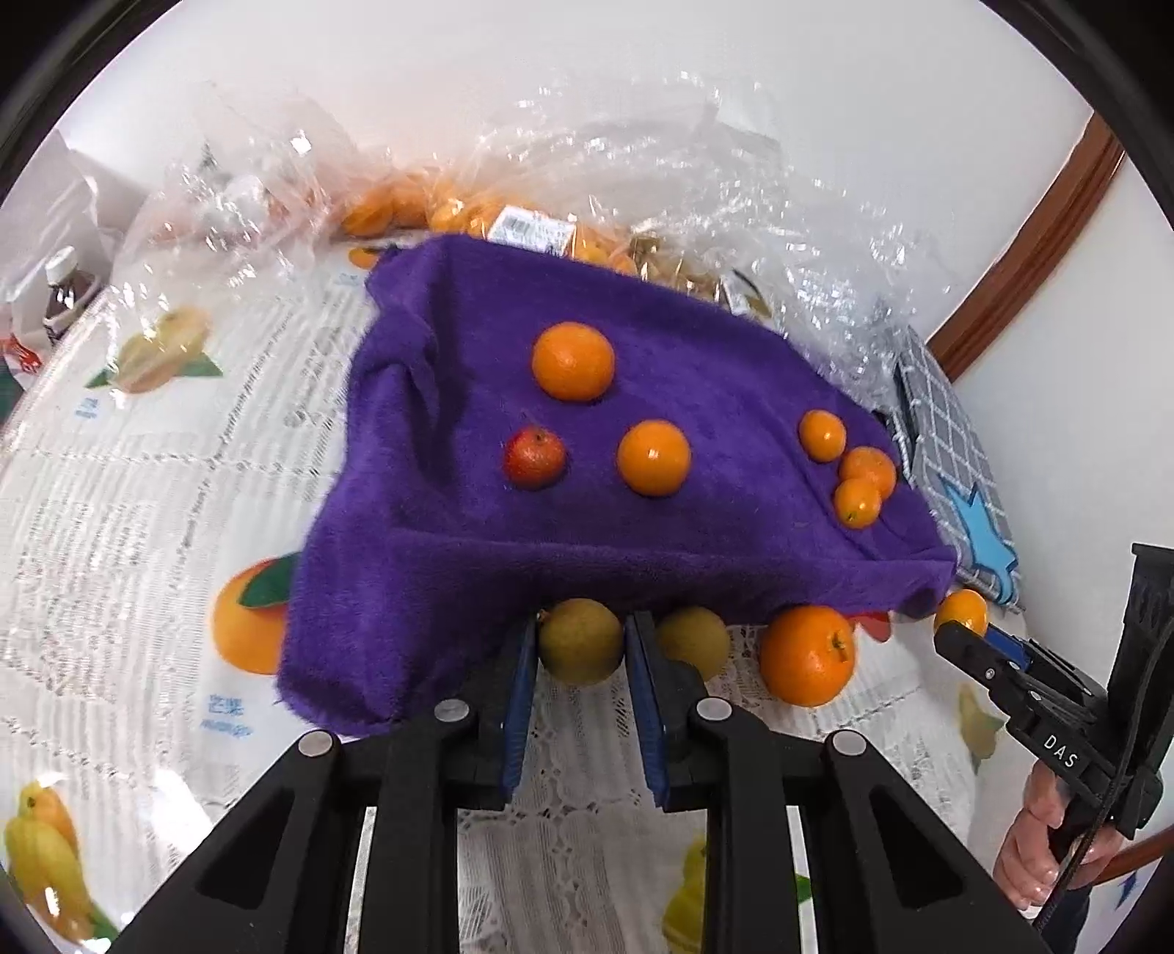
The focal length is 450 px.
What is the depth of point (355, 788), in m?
0.062
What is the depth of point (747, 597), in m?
0.160
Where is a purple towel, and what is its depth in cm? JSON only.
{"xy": [425, 551], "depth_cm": 11.0}
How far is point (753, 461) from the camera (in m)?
0.245
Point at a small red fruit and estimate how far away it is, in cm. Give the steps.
Location: (536, 455)
Endpoints: (504, 453), (566, 462)
Size in pixels = sqrt((566 - 504)^2 + (462 - 453)^2) = 63 px
True size: about 2.4 cm
Depth = focal length * true size / size in pixels = 450 * 2.4 / 63 = 17.1 cm
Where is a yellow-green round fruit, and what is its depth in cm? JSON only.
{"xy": [580, 634], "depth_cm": 11.2}
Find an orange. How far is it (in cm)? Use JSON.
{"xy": [808, 643], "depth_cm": 14.8}
